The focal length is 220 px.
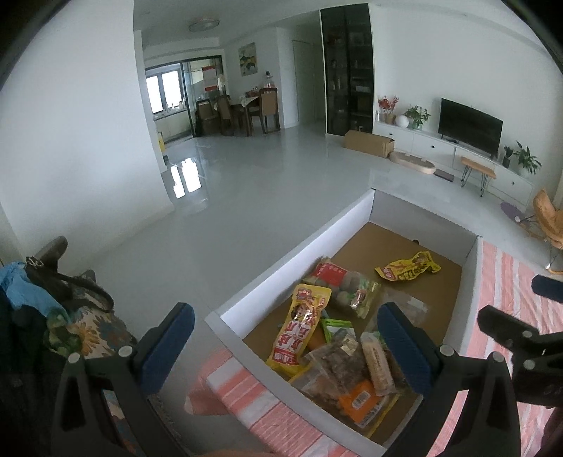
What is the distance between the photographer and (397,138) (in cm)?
223.7

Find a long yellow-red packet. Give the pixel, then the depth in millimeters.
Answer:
(299, 330), 310 millimeters

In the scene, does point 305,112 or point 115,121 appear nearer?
point 115,121

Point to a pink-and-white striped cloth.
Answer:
(506,281)

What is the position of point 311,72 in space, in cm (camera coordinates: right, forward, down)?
(55.4, 329.8, -334.9)

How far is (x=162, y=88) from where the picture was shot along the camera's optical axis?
129.29 inches

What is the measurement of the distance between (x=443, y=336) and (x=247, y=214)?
59.57 inches

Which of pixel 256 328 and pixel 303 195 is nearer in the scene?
pixel 256 328

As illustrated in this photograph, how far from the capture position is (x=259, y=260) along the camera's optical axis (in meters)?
1.261

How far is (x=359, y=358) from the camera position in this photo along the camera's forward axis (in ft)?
0.807

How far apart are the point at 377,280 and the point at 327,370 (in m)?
0.212

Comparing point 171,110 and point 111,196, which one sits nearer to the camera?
point 111,196

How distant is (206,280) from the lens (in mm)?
1177

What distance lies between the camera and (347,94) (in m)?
2.433

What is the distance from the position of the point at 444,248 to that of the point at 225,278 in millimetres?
1064

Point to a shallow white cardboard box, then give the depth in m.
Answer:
(292, 260), 0.346 m

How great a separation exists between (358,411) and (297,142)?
3.162m

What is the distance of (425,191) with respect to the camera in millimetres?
1637

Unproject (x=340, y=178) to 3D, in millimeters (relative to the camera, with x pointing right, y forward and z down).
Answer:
(537, 1928, -590)

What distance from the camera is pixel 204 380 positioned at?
0.933 ft
